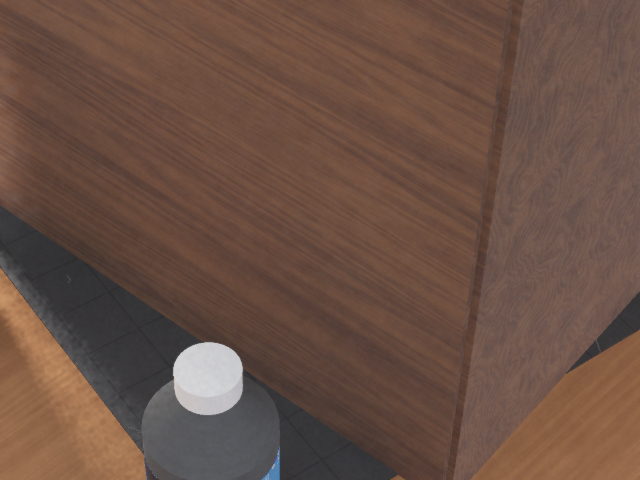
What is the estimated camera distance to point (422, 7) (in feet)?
1.973

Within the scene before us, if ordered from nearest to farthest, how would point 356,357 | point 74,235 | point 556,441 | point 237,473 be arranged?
point 237,473
point 356,357
point 556,441
point 74,235

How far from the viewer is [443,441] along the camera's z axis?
77.2cm

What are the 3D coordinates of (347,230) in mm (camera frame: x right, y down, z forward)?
(12, -4, 720)

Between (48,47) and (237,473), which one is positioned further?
(48,47)

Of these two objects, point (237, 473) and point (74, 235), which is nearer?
point (237, 473)

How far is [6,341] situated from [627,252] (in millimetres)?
340

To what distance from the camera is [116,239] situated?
87.0 centimetres

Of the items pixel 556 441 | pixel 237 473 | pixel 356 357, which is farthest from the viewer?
pixel 556 441

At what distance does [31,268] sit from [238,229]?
0.586 feet

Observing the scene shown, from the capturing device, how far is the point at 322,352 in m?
0.797

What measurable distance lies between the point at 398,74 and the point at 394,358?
0.570 feet

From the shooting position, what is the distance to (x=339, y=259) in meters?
0.738

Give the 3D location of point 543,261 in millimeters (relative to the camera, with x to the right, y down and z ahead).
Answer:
(103, 10, 737)

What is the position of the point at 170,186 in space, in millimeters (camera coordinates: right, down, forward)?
(-75, -27, 800)

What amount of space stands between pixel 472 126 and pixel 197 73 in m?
0.158

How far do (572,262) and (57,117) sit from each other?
10.92 inches

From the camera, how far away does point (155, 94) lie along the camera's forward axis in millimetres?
759

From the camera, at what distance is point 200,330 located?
868 mm

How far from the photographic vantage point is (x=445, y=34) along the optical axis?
23.69 inches

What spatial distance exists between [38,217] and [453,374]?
0.299m

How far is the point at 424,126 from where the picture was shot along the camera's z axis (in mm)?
642
